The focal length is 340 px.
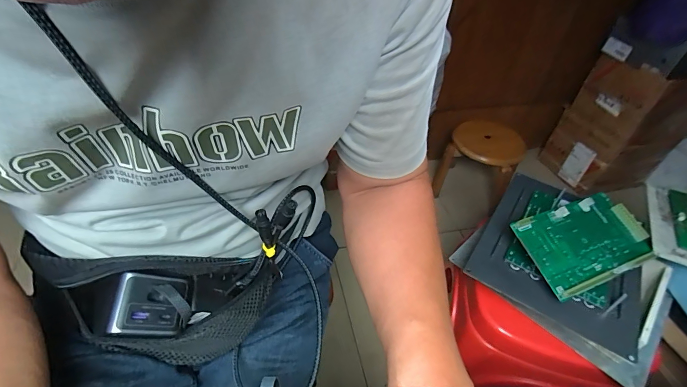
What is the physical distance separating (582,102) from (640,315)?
1102 millimetres

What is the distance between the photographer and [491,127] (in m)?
1.254

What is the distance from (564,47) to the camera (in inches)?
51.40

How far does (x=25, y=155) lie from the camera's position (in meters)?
0.199

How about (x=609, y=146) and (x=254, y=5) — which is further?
(x=609, y=146)

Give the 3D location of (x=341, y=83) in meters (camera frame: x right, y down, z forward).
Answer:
(-0.001, -0.073, 0.229)

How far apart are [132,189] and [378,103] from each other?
7.51 inches

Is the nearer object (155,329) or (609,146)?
(155,329)

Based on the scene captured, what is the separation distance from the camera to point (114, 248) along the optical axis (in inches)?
11.08

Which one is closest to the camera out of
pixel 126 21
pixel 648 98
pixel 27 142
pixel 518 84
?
pixel 126 21

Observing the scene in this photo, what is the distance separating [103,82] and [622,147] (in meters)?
1.577

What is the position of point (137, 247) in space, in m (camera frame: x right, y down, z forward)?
(-0.168, 0.044, 0.281)

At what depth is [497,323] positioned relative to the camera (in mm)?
536

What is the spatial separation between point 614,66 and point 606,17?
16.5 cm

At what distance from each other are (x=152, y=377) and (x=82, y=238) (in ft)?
0.476

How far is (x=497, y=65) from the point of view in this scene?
1.498 m

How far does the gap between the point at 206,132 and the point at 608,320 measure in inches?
22.04

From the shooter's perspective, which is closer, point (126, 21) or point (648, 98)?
point (126, 21)

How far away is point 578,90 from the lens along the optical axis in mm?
1314

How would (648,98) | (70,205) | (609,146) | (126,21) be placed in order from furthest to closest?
(609,146), (648,98), (70,205), (126,21)

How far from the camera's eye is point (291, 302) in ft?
1.322

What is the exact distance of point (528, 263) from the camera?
1.687ft

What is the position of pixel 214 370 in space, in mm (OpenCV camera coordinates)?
(-139, 191, 370)
